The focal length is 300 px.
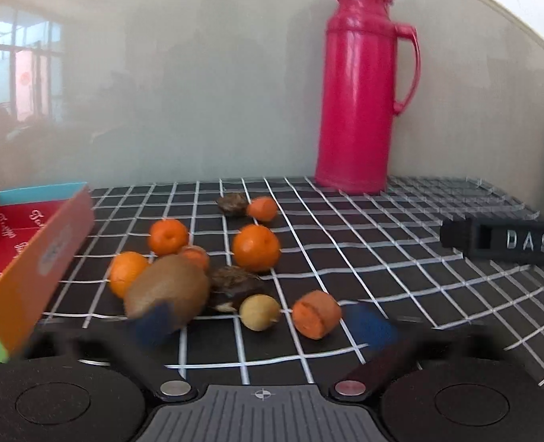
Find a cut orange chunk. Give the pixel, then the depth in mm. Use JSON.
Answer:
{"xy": [316, 314], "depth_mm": 188}

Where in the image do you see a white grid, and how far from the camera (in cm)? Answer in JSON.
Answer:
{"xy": [343, 242], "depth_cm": 33.5}

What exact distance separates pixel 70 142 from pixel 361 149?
0.539 meters

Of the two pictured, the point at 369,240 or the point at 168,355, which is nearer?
the point at 168,355

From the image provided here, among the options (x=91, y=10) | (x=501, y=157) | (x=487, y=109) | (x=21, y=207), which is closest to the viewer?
(x=21, y=207)

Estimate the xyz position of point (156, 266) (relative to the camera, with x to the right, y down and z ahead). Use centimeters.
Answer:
(-8.0, 3.1, 19.4)

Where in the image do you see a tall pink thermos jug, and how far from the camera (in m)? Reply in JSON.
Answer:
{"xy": [363, 87], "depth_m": 0.437}

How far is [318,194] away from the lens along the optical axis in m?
0.483

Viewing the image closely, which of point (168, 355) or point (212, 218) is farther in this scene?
point (212, 218)

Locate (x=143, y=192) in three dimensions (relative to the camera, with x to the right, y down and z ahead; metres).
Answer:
(-0.212, -0.048, 0.460)

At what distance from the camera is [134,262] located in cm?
21.1

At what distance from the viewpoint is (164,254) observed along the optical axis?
271 millimetres

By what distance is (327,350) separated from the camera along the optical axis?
0.190m

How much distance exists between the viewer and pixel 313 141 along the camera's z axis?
57.3 centimetres

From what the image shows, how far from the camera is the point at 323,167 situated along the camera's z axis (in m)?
0.524

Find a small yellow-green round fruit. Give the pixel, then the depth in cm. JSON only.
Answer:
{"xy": [260, 311], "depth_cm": 19.8}

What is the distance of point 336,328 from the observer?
8.26 inches

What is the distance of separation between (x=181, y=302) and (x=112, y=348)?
113 mm

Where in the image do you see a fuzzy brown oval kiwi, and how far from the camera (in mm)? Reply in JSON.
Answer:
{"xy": [168, 288], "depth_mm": 181}

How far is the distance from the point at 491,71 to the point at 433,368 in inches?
35.40

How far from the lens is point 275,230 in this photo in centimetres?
35.5

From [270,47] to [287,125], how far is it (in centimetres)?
15.6
